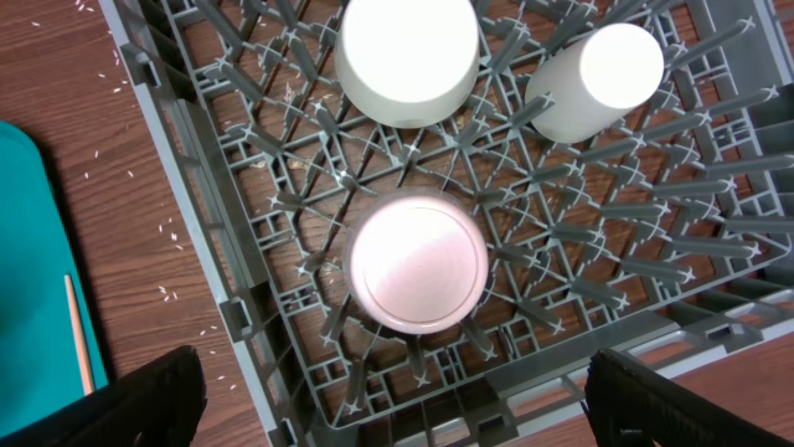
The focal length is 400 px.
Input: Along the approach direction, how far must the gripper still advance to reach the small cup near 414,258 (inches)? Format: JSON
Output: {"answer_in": 6.9}
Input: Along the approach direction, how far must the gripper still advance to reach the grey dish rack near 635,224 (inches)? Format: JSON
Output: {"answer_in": 10.6}
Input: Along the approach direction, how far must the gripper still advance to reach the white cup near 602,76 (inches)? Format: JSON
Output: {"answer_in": 8.1}
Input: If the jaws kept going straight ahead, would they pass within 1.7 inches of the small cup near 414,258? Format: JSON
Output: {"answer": false}
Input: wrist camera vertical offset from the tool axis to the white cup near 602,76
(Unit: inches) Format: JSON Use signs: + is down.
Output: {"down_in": -1.9}
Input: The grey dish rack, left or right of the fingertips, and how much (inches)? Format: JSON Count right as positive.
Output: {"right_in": 8.8}
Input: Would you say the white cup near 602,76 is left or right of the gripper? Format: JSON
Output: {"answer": "right"}
